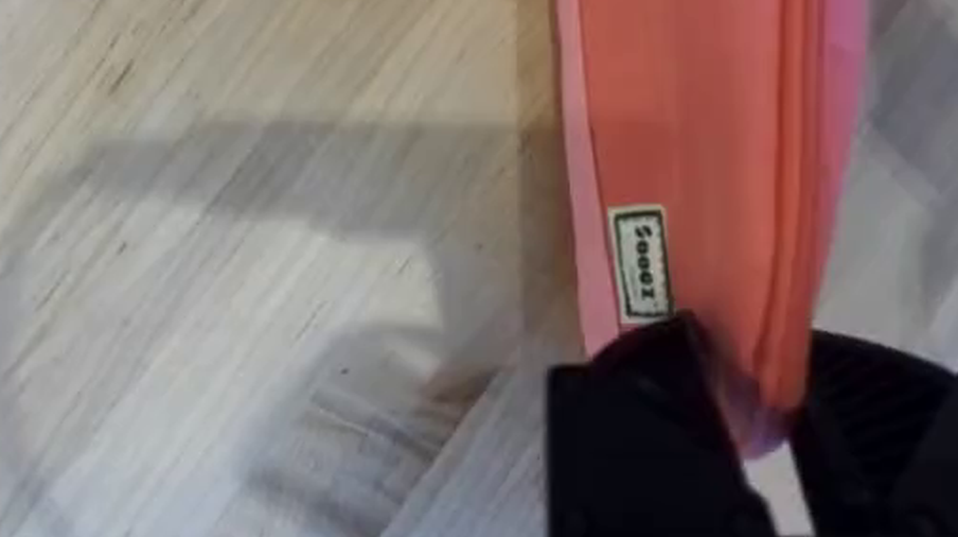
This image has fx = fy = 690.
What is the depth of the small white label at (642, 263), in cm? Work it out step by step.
Real size ~ 1.5 cm
Edges: (616, 266), (667, 261)
Size in the image = sqrt((667 - 616)**2 + (266 - 261)**2) = 51 px
Distance from the camera = focal length * real size / size in the image = 690 * 1.5 / 51 = 20.3 cm
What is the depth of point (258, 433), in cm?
22.3
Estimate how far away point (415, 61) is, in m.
0.228
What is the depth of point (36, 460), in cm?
20.7
